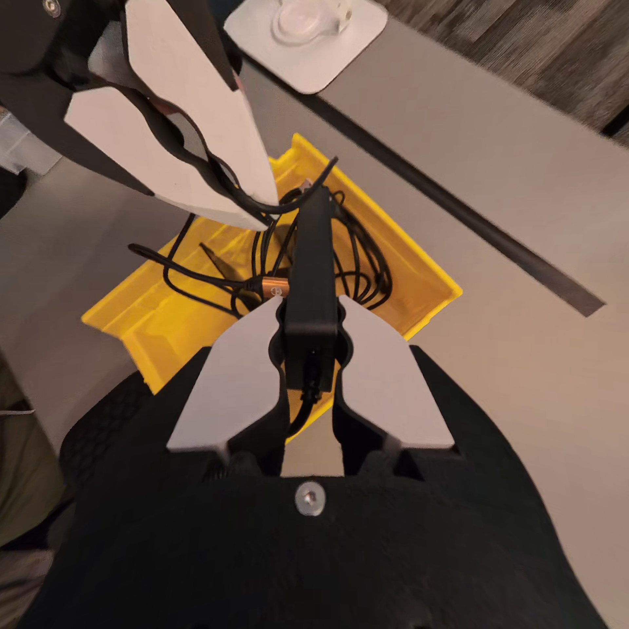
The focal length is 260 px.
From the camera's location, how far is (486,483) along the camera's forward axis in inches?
2.20

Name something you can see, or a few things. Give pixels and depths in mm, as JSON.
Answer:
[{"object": "grey table", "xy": [476, 170], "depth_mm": 320}, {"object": "yellow bin", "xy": [428, 272], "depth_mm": 217}, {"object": "long black USB hub", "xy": [311, 272], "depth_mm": 120}, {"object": "copper-coloured USB plug", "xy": [274, 287], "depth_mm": 169}]

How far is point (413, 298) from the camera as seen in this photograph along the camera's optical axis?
0.882ft

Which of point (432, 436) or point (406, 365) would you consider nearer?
point (432, 436)

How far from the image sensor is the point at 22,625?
0.130 ft

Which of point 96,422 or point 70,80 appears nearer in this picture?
point 70,80

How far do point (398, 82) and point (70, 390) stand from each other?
0.619m

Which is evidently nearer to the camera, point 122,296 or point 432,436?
point 432,436

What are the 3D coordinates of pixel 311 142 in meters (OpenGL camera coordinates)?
(-0.004, 0.240, -0.367)

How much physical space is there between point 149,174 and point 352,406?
5.35 inches

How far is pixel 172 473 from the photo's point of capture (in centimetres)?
5.8

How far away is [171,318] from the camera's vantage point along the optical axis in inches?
13.10

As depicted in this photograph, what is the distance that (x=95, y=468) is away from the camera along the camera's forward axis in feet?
1.049

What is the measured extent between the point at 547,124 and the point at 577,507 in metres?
0.415

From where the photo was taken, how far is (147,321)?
309mm

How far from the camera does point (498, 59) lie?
43.63 inches

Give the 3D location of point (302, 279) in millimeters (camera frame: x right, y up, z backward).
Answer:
(-5, 15, -117)

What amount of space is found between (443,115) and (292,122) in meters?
0.202
